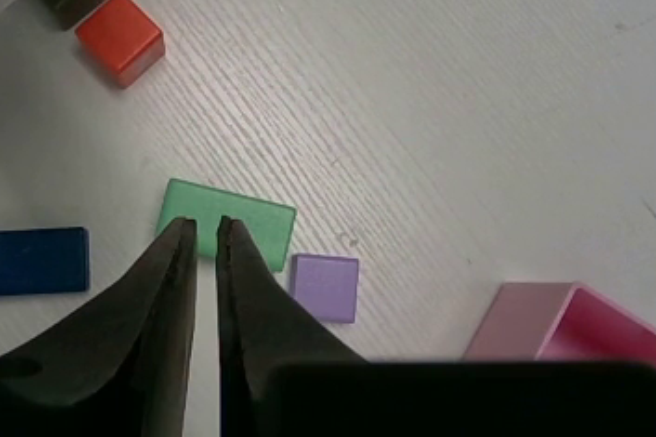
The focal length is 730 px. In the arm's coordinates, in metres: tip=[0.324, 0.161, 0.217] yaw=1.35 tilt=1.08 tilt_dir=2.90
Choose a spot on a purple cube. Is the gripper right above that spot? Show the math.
Purple cube: at (322, 279)
Where the gripper would land: (201, 271)
Error right in the picture ≈ 0.057 m
Error up in the picture ≈ -0.003 m
Picture right, in the arm's axes = (cos(yaw), sin(yaw)) = (cos(1.35), sin(1.35)) = (0.219, 0.976)
Picture up, in the arm's axes = (-sin(yaw), cos(yaw)) = (-0.976, 0.219)
Move = error right × picture right + error up × picture up = 0.057 × (0.219, 0.976) + (-0.003) × (-0.976, 0.219) = (0.015, 0.055) m
Target = tip + move = (0.324, 0.161) + (0.015, 0.055) = (0.339, 0.216) m
Length of the move = √(0.015² + 0.055²) = 0.057 m
Lined up (within 0.02 m)? 0.057 ≥ 0.02, so no
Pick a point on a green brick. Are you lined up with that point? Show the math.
Green brick: at (268, 220)
Where the gripper would land: (201, 271)
Error right in the picture ≈ 0.030 m
Error up in the picture ≈ 0.022 m
Picture right, in the arm's axes = (cos(yaw), sin(yaw)) = (cos(1.35), sin(1.35)) = (0.219, 0.976)
Picture up, in the arm's axes = (-sin(yaw), cos(yaw)) = (-0.976, 0.219)
Move = error right × picture right + error up × picture up = 0.030 × (0.219, 0.976) + 0.022 × (-0.976, 0.219) = (-0.015, 0.034) m
Target = tip + move = (0.324, 0.161) + (-0.015, 0.034) = (0.309, 0.195) m
Length of the move = √((-0.015)² + 0.034²) = 0.037 m
Lined up (within 0.02 m)? 0.037 ≥ 0.02, so no
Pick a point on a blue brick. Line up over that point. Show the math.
Blue brick: at (34, 261)
Where the gripper would land: (201, 271)
Error right in the picture ≈ -0.077 m
Error up in the picture ≈ 0.003 m
Picture right, in the arm's axes = (cos(yaw), sin(yaw)) = (cos(1.35), sin(1.35)) = (0.219, 0.976)
Picture up, in the arm's axes = (-sin(yaw), cos(yaw)) = (-0.976, 0.219)
Move = error right × picture right + error up × picture up = -0.077 × (0.219, 0.976) + 0.003 × (-0.976, 0.219) = (-0.020, -0.074) m
Target = tip + move = (0.324, 0.161) + (-0.020, -0.074) = (0.304, 0.087) m
Length of the move = √((-0.020)² + (-0.074)²) = 0.077 m
Lined up to begin with (within 0.02 m)? 0.077 ≥ 0.02, so no
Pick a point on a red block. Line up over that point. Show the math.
Red block: at (119, 34)
Where the gripper would land: (201, 271)
Error right in the picture ≈ -0.040 m
Error up in the picture ≈ 0.107 m
Picture right, in the arm's axes = (cos(yaw), sin(yaw)) = (cos(1.35), sin(1.35)) = (0.219, 0.976)
Picture up, in the arm's axes = (-sin(yaw), cos(yaw)) = (-0.976, 0.219)
Move = error right × picture right + error up × picture up = -0.040 × (0.219, 0.976) + 0.107 × (-0.976, 0.219) = (-0.113, -0.016) m
Target = tip + move = (0.324, 0.161) + (-0.113, -0.016) = (0.211, 0.145) m
Length of the move = √((-0.113)² + (-0.016)²) = 0.114 m
Lined up to begin with (within 0.02 m)? 0.114 ≥ 0.02, so no
